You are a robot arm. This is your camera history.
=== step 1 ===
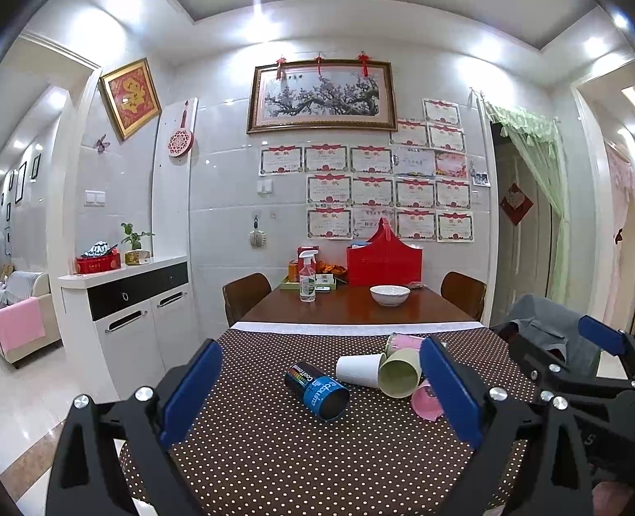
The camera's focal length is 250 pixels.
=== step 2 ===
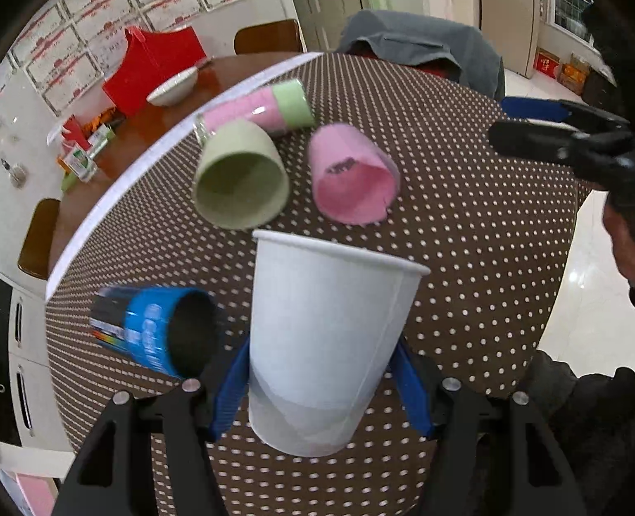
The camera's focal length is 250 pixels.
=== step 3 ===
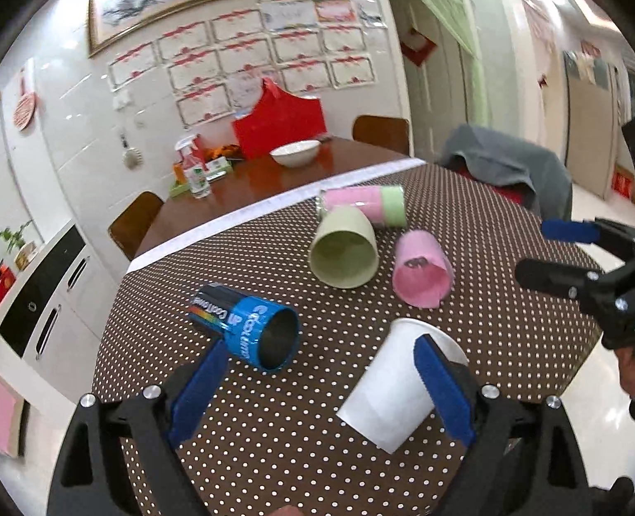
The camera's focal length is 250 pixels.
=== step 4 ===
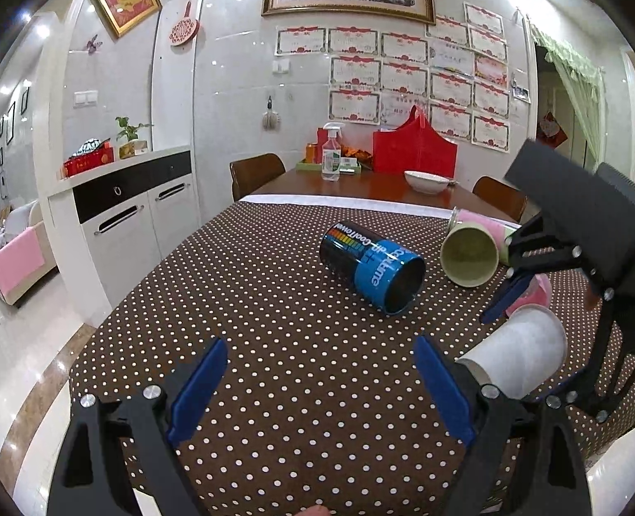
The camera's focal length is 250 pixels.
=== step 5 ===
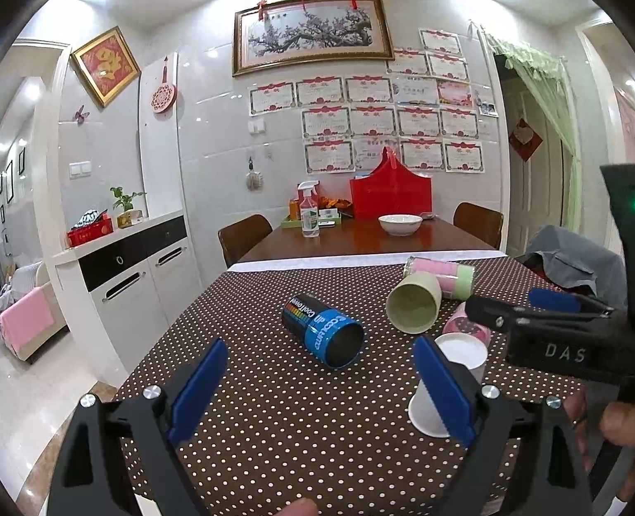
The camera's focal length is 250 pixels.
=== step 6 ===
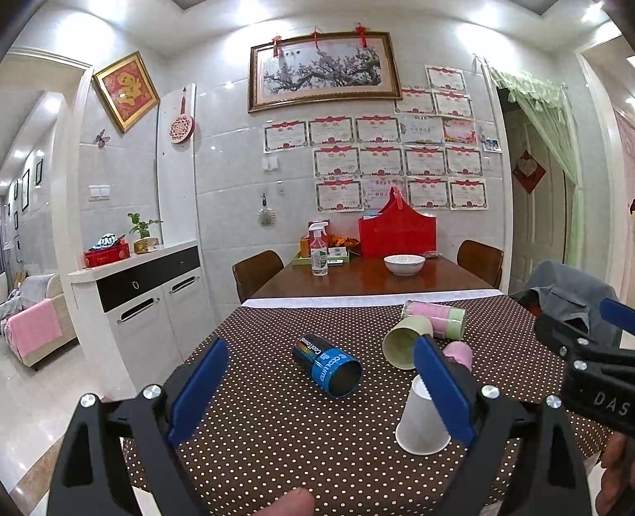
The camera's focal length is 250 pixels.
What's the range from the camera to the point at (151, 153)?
1.49 m

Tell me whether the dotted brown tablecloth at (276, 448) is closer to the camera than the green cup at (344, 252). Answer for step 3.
yes

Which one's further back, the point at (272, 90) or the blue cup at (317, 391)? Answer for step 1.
the point at (272, 90)

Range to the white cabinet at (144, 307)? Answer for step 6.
1.08 m

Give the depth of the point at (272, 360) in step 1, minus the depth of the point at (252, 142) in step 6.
-0.91 m

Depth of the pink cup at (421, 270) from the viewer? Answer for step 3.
0.30 m

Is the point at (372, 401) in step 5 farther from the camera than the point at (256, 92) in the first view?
no

